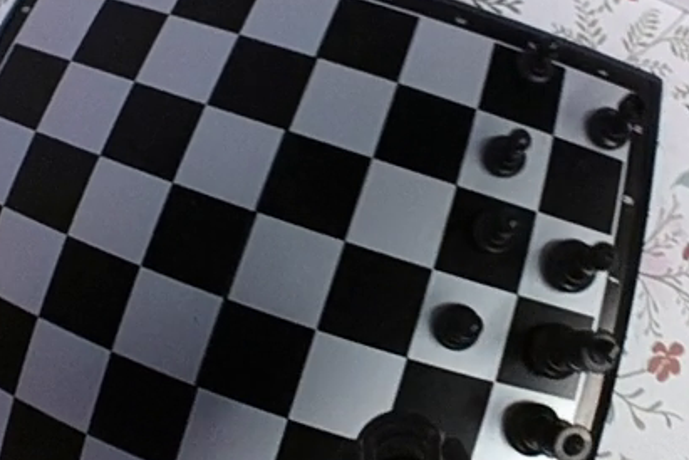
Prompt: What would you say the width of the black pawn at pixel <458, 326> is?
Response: approximately 0.016 meters

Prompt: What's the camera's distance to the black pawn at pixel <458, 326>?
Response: approximately 0.185 meters

